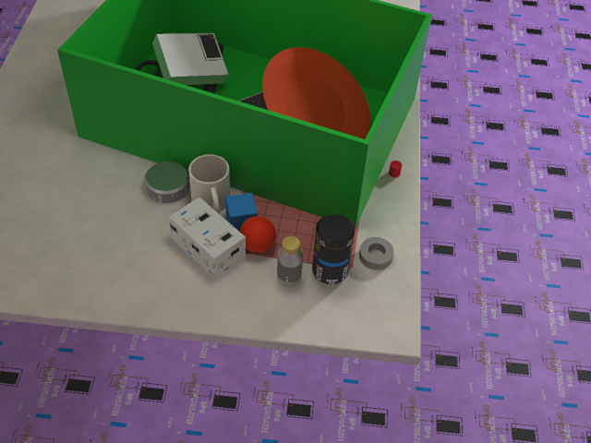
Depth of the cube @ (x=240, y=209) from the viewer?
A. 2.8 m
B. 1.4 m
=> B.
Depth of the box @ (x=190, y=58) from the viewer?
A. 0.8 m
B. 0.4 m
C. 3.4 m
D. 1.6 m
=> D.
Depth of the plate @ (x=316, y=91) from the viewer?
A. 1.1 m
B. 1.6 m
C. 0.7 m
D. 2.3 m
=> B.
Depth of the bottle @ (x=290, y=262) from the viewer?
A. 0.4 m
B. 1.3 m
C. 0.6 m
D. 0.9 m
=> B.
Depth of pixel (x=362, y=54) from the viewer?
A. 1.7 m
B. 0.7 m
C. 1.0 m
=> A.
